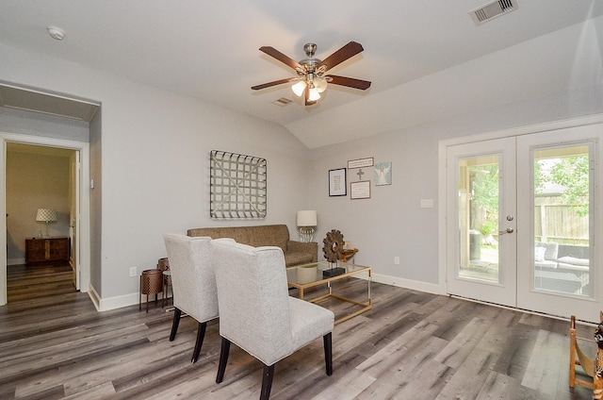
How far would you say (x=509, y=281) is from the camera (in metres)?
3.24

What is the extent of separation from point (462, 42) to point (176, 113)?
3.49 meters

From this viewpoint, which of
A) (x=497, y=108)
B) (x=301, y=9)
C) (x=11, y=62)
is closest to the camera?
(x=301, y=9)

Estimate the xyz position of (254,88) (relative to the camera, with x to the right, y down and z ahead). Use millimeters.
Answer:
(-461, -1103, 2684)

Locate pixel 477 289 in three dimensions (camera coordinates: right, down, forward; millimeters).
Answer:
(2250, 1140, 3477)

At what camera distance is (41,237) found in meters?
6.12

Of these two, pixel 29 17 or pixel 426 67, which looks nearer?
pixel 29 17

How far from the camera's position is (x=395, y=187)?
4.25 meters

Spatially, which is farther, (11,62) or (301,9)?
(11,62)

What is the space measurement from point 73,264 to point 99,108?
268 cm

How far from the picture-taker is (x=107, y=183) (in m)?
3.21

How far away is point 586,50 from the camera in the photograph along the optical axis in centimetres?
250

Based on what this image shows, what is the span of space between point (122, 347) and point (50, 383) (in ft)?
1.69

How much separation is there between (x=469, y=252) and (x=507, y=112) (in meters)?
1.78

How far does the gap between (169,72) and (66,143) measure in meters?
1.94

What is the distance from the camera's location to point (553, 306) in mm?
2969

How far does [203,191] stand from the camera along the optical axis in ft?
13.3

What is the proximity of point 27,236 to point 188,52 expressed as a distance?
631cm

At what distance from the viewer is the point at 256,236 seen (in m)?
4.47

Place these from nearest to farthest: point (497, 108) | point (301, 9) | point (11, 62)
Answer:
point (301, 9) < point (11, 62) < point (497, 108)

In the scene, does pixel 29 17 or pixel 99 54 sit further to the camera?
pixel 99 54

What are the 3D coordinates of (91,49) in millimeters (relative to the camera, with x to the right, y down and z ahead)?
(-2103, -1508, 2725)

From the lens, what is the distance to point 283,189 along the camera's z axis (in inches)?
202
